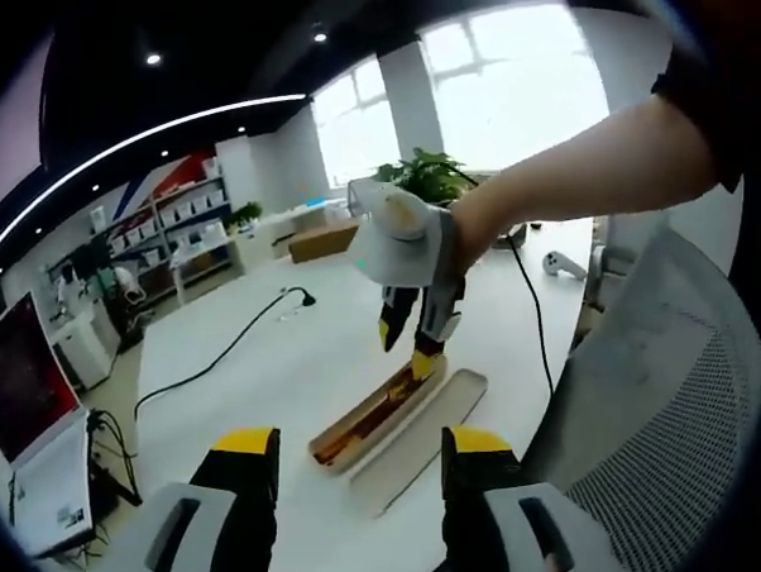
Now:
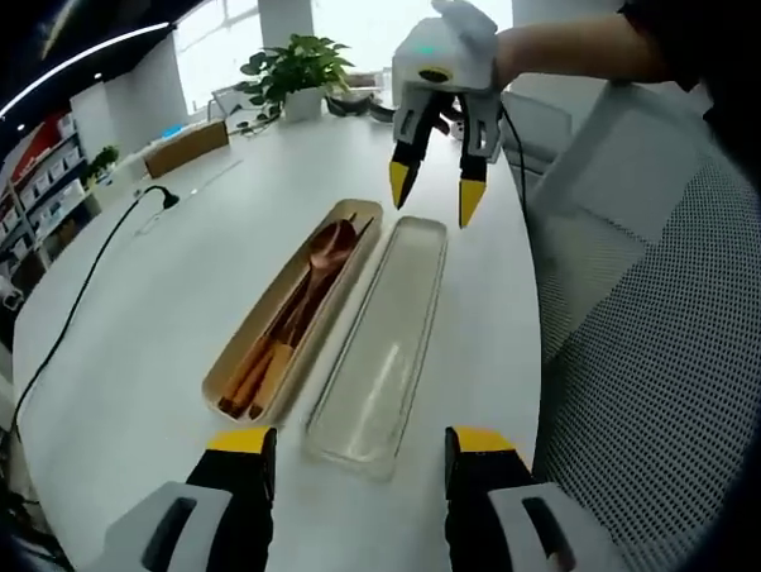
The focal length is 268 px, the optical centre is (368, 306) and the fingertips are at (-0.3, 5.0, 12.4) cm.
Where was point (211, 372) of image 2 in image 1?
[315, 439]
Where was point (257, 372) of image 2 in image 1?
[339, 446]
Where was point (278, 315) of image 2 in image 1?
[360, 420]
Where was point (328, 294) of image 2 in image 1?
[392, 414]
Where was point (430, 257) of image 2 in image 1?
[470, 399]
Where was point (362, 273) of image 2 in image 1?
[418, 405]
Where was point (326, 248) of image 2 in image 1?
[400, 387]
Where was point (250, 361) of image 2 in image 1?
[337, 440]
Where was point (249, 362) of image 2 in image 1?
[337, 440]
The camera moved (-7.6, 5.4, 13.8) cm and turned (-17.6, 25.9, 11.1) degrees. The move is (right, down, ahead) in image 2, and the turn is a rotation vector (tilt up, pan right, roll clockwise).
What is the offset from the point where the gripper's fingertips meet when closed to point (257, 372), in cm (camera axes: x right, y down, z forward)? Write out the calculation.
Match in image 1: (339, 446)
Lens distortion: too large to triangulate
Depth by eye ≈ 16.5 cm
Right of the camera ≈ -7.5 cm
Down from the camera ≈ 4.4 cm
From the fingertips = (right, down, depth) − fingertips = (-7.5, 4.4, 16.5) − (-0.3, 5.0, 12.4) = (-7.2, -0.6, 4.1) cm
If I closed now, would that point be between the fingertips? no
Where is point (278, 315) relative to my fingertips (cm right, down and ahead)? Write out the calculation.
Match in image 1: (360, 420)
Lens distortion: too large to triangulate
Depth by eye ≈ 19.6 cm
Right of the camera ≈ -6.8 cm
Down from the camera ≈ 0.7 cm
From the fingertips = (right, down, depth) − fingertips = (-6.8, 0.7, 19.6) − (-0.3, 5.0, 12.4) = (-6.5, -4.3, 7.2) cm
If I closed now, would that point be between the fingertips? no
